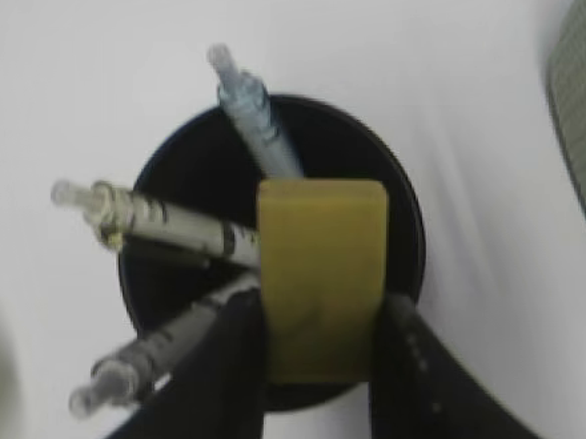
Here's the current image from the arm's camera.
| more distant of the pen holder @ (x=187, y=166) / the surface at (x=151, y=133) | the surface at (x=151, y=133) |
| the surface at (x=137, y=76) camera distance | 11.5 inches |
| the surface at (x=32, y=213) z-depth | 11.1 inches |
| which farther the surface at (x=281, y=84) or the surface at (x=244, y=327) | the surface at (x=281, y=84) |
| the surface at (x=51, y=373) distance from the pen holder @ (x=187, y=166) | 5.1 inches |
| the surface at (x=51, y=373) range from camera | 10.8 inches |
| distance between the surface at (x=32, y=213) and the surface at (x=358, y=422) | 6.4 inches |
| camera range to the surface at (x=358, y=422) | 10.7 inches |
